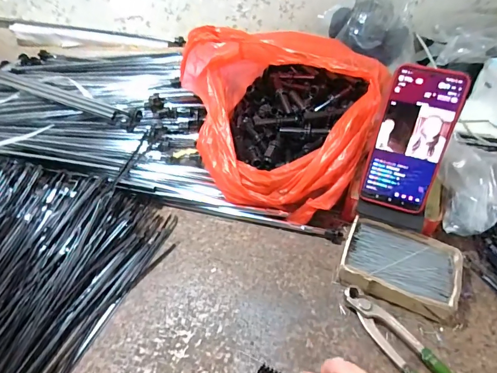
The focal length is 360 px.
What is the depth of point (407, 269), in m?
0.414
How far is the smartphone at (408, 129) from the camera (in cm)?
41.7
